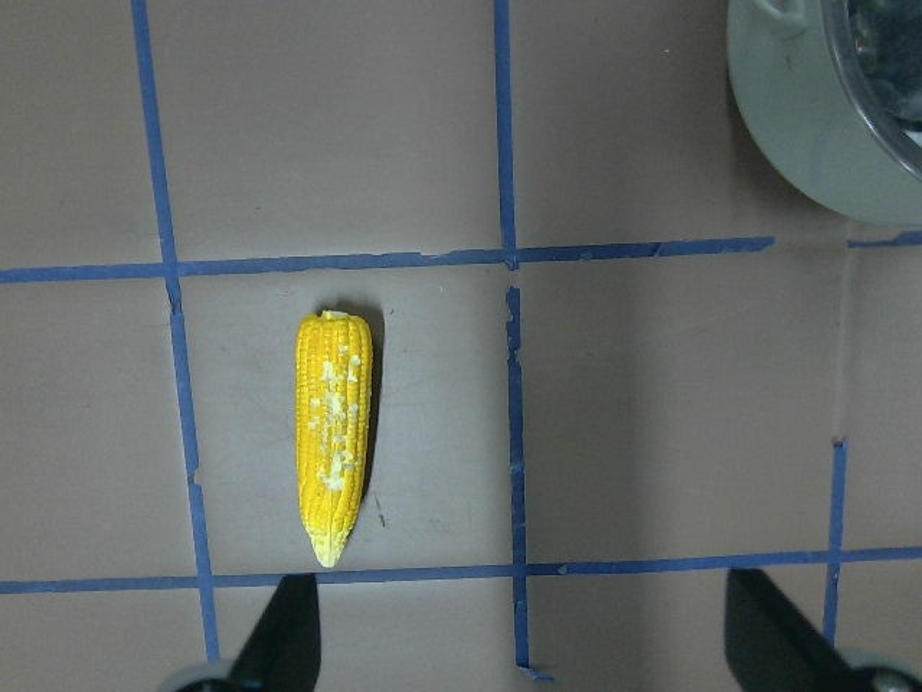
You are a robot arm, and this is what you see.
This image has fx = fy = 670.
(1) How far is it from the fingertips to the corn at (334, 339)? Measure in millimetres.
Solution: 301 millimetres.
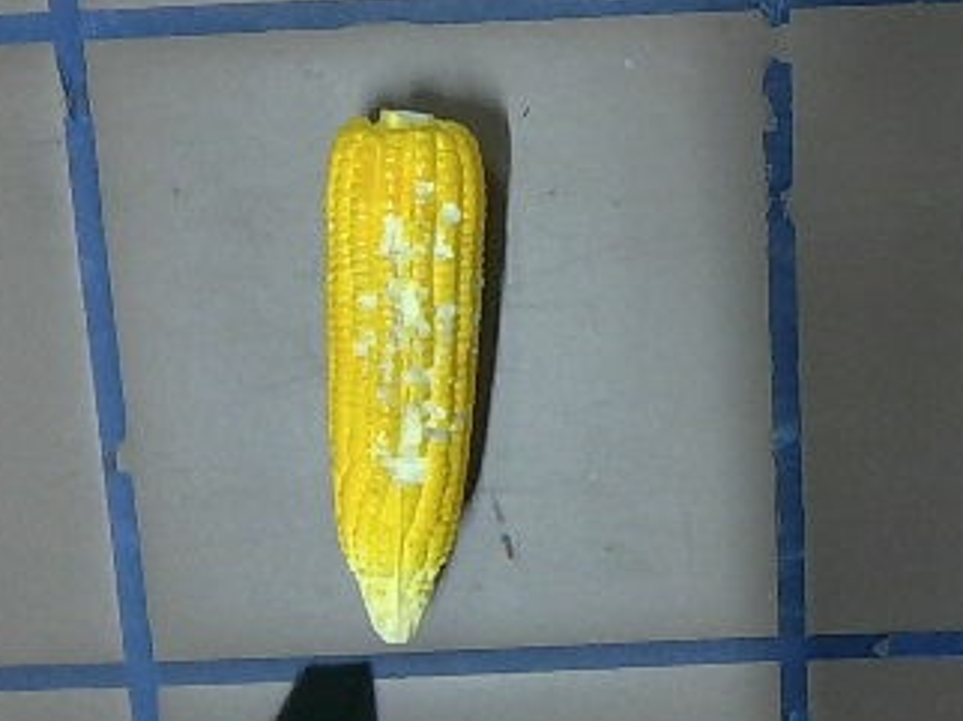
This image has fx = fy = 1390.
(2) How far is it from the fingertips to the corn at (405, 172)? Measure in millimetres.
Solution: 301 millimetres.
